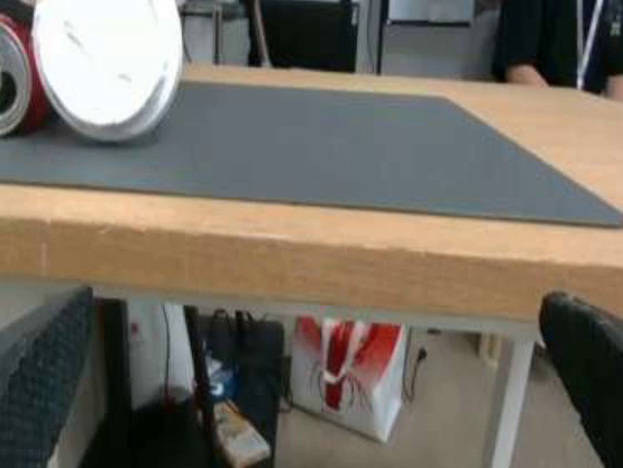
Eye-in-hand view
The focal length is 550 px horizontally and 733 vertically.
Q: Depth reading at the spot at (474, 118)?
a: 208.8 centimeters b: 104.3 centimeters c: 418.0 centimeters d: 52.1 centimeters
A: d
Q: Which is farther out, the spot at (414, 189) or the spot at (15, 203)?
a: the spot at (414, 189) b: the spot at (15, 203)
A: a
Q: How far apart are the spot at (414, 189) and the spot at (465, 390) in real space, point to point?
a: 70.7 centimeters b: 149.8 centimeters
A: b
